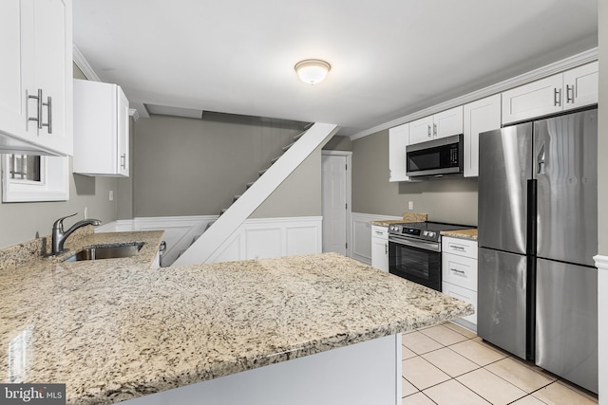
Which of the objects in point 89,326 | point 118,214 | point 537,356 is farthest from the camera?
point 118,214

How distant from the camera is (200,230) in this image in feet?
14.9

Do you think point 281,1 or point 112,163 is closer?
point 281,1

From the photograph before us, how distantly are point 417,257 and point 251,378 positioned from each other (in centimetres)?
272

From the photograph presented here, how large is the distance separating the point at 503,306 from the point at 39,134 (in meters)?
3.00

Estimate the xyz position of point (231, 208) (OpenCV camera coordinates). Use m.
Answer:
(-0.97, 0.08, 3.92)

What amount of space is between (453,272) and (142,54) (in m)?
3.35

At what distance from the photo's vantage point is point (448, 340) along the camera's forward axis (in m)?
2.63

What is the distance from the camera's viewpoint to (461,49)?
2328 millimetres

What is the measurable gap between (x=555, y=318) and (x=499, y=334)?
49cm

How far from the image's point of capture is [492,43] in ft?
7.29

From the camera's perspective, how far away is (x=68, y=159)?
220 centimetres

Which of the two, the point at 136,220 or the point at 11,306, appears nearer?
the point at 11,306

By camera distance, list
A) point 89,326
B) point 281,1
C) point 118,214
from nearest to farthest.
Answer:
point 89,326, point 281,1, point 118,214

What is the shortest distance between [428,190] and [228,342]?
3815 mm

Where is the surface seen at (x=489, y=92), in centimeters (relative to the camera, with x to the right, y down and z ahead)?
(197, -117, 312)

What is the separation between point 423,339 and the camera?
268 cm

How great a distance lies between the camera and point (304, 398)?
32.6 inches

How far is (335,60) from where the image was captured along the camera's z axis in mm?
2508

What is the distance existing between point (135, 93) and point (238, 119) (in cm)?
166

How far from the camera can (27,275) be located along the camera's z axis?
1243 millimetres

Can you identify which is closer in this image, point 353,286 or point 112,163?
point 353,286

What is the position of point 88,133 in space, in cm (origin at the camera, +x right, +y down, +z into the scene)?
(-165, -53, 226)
